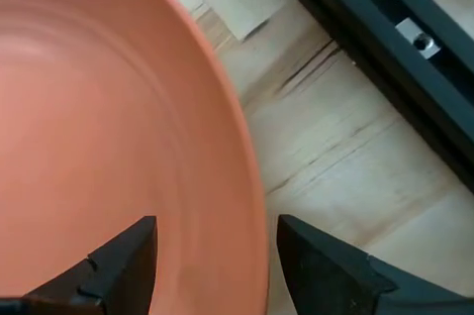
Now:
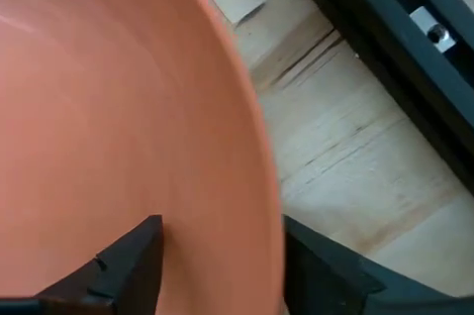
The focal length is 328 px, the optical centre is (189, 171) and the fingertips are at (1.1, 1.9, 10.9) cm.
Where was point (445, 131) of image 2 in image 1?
[437, 129]
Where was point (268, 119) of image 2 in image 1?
[270, 125]
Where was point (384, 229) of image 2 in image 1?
[384, 221]
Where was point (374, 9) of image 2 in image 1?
[364, 23]
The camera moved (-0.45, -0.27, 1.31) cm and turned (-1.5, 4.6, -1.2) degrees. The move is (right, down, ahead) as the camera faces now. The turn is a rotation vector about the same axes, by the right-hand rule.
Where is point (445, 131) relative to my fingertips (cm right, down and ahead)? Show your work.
In image 1: (437, 129)
Lens distortion: small
Corrected for the turn = (437, 129) rotated by (1.5, -4.6, 1.2) degrees = (399, 127)
Parallax in x = 399 - 445 = -46 px
Pixels from centre = 399 - 189 = 210 px
Depth = (focal length * move right - pixels from centre * move ahead) / parallax = (328 * (-0.45) - 210 * 1.31) / (-46) = (-147.6 - 275.1) / (-46) = -422.7 / (-46) = 9.2 cm
Right of the camera = (x - centre x) * depth / focal length = (445 - 189) * 9.2 / 328 = 7.2 cm
Down from the camera = (y - centre y) * depth / focal length = (131 - 171) * 9.2 / 328 = -1.1 cm
From the fingertips = (right, down, depth) - fingertips = (7.2, -1.1, 9.2) - (1.1, 1.9, 10.9) = (6.1, -3.0, -1.7) cm
Is that point where the fingertips would close? no
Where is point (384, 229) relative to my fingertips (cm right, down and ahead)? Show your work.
In image 1: (384, 221)
Lens distortion: small
Corrected for the turn = (384, 221) rotated by (1.5, -4.6, 1.2) degrees = (348, 214)
Parallax in x = 348 - 384 = -36 px
Pixels from centre = 348 - 189 = 159 px
Depth = (focal length * move right - pixels from centre * move ahead) / parallax = (328 * (-0.45) - 159 * 1.31) / (-36) = (-147.6 - 208.29) / (-36) = -355.89 / (-36) = 9.9 cm
Right of the camera = (x - centre x) * depth / focal length = (384 - 189) * 9.9 / 328 = 5.9 cm
Down from the camera = (y - centre y) * depth / focal length = (229 - 171) * 9.9 / 328 = 1.8 cm
From the fingertips = (right, down, depth) - fingertips = (5.9, 1.8, 9.9) - (1.1, 1.9, 10.9) = (4.8, -0.1, -1.0) cm
Is that point where the fingertips would close? maybe
